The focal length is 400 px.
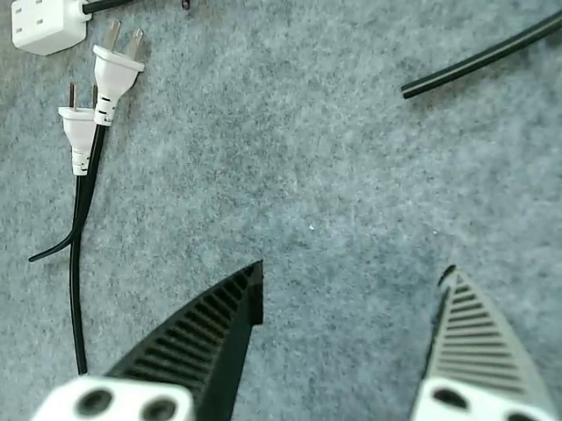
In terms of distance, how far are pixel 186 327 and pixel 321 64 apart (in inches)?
4.10

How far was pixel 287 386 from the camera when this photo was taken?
161 millimetres

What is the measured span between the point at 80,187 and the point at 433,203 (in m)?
0.195

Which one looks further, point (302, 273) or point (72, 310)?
point (72, 310)

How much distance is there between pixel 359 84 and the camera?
5.49 inches

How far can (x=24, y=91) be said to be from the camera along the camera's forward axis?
0.278 meters

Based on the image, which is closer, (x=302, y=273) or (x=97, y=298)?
(x=302, y=273)

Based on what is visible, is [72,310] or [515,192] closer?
[515,192]

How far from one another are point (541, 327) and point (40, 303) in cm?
29.1

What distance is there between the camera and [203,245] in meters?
0.186

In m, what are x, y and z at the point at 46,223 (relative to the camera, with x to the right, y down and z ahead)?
(-0.157, 0.008, 0.266)

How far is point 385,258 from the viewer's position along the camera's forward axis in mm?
136

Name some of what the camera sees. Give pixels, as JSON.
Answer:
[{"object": "black cable", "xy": [474, 57]}]

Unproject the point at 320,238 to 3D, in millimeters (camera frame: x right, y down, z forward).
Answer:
(15, 10, 150)

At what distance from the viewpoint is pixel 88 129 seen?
0.217 m

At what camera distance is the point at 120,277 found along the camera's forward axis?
222 millimetres

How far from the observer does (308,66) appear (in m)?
0.151

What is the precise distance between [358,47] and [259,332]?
4.67 inches
